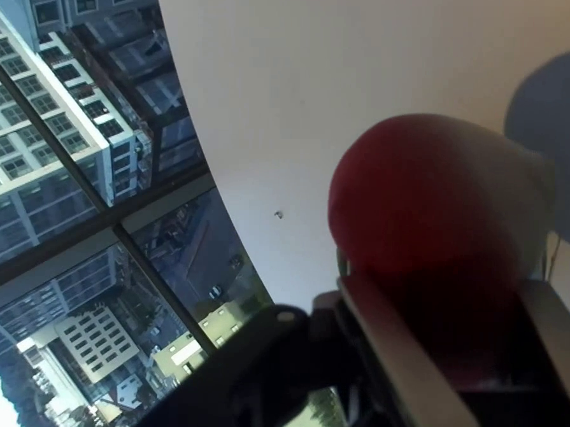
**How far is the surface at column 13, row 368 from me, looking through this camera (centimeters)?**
326.6 centimeters.

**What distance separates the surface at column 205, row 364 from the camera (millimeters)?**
96 millimeters.

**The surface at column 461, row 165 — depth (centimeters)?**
11.0 centimeters.

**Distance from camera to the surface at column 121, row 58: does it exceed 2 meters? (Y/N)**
Y.

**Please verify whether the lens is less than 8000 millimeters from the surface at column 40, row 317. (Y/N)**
Y.

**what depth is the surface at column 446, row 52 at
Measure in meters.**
0.216 meters.

